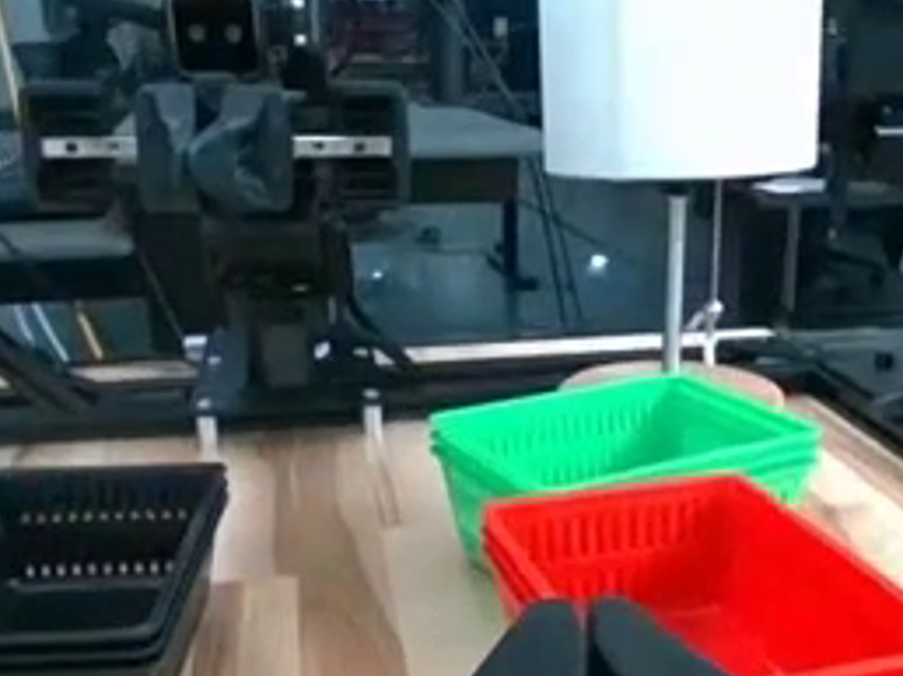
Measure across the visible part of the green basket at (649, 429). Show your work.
Real size ≈ 16.7 cm
Edges: (451, 489), (805, 420)
Apparent size = √((805 - 451)² + (489 - 420)²) = 361 px
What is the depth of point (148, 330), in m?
1.125
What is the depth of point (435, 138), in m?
1.214
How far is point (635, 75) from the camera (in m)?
0.590
